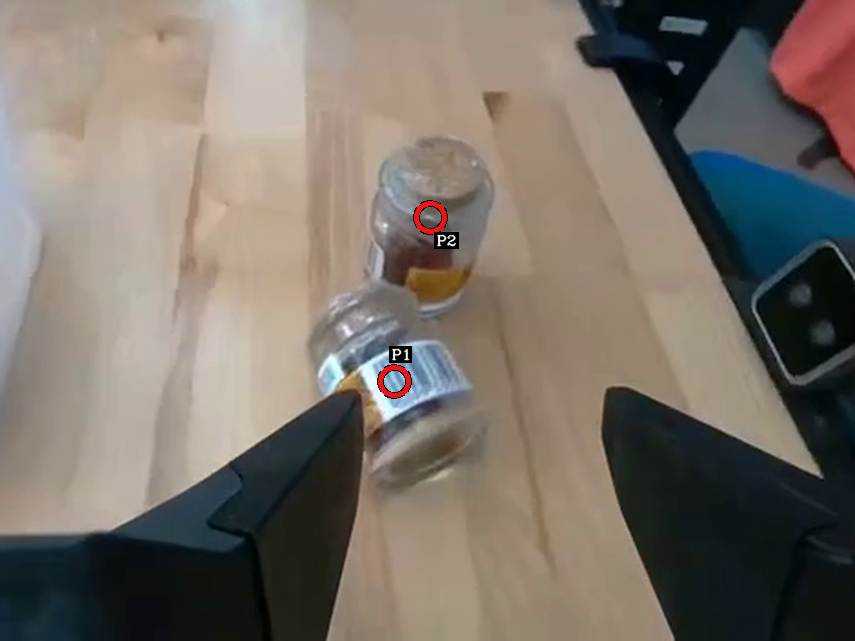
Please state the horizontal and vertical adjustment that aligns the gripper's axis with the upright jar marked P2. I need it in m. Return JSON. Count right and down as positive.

{"right_m": -0.008, "down_m": -0.021}

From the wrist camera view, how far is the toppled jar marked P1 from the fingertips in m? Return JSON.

{"value_m": 0.057}

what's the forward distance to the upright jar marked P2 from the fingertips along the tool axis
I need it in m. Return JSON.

{"value_m": 0.094}

